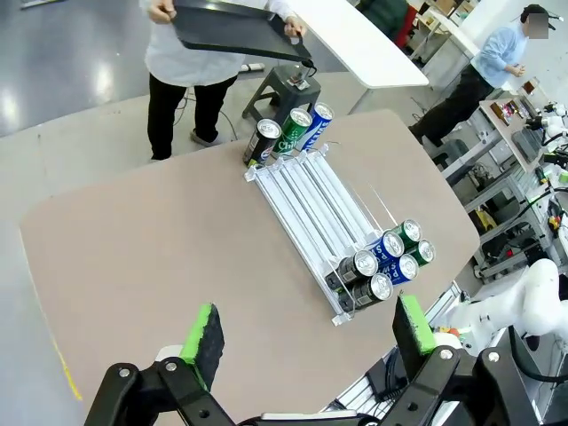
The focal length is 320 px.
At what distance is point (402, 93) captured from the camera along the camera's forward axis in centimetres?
311.1

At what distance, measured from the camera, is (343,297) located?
63.1 cm

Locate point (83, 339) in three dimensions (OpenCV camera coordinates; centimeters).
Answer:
(-33.0, 20.3, 43.3)

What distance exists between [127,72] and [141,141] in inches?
24.57

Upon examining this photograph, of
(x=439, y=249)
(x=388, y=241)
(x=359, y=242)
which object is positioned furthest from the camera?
(x=439, y=249)

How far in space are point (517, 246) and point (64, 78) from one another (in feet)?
11.904

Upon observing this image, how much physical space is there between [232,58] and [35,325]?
1.314 m

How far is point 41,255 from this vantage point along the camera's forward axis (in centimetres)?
45.5

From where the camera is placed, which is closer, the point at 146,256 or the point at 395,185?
the point at 146,256

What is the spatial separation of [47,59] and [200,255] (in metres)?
2.115

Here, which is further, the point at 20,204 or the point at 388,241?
the point at 20,204

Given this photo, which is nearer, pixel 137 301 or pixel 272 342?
pixel 137 301

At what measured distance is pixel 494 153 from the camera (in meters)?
3.437

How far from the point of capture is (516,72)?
1666mm

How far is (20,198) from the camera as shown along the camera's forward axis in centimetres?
117.9

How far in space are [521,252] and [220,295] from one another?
7.776ft

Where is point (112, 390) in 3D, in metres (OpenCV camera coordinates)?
(-0.055, 0.056, 0.082)

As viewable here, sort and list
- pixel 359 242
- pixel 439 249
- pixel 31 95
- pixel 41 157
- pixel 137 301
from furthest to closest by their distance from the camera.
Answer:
pixel 31 95, pixel 41 157, pixel 439 249, pixel 359 242, pixel 137 301

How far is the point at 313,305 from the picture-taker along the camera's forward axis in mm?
633

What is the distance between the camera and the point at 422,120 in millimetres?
2464

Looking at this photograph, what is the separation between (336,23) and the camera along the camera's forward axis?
1336 mm

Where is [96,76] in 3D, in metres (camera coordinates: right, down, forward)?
(-1.199, -0.898, 1.680)

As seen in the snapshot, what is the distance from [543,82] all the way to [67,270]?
5.137 m
